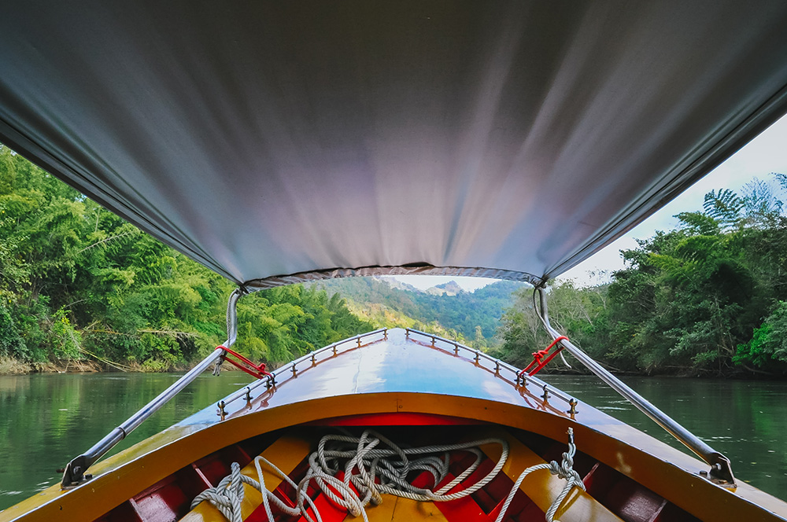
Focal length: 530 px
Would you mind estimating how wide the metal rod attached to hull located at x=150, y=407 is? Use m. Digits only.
0.03

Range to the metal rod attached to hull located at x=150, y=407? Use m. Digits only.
1.69

